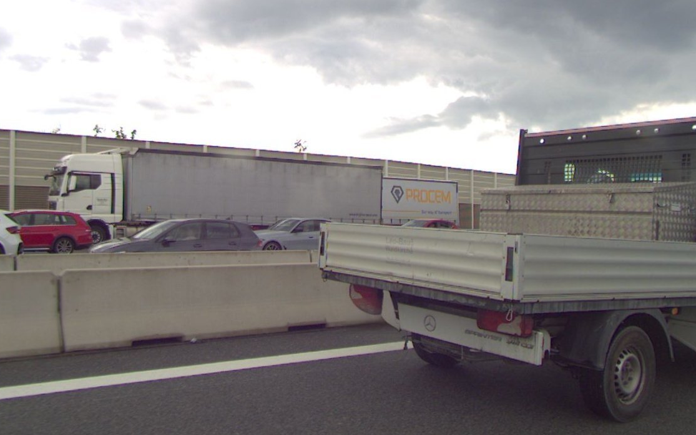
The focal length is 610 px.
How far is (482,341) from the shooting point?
410 cm

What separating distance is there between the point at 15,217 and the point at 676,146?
14.8m

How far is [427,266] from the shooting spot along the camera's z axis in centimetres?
359

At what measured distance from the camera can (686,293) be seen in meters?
5.52

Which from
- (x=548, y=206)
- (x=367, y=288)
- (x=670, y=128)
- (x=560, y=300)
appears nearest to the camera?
(x=367, y=288)

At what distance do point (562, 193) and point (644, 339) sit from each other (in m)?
1.35

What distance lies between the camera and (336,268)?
10.3 feet

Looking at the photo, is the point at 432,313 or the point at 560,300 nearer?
the point at 432,313

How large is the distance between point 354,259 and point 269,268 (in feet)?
1.78

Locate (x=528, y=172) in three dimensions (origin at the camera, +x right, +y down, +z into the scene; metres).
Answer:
(1.23, -0.30, 4.51)

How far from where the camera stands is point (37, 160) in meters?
33.2

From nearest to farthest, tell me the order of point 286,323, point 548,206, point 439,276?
point 286,323, point 439,276, point 548,206

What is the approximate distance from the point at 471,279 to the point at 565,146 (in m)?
1.47

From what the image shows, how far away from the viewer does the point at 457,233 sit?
14.5 feet

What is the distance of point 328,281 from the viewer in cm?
310

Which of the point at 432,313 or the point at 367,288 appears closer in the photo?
the point at 367,288

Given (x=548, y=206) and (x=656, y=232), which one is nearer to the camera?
(x=548, y=206)

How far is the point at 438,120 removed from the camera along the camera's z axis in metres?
5.52

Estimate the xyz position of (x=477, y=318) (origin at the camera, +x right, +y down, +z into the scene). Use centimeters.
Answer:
(76, 58, 386)

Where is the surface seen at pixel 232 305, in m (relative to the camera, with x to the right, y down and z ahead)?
(-0.53, 0.39, 2.77)

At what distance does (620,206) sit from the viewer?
4.99 meters

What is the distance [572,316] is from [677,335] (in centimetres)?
130

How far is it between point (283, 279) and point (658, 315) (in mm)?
3493
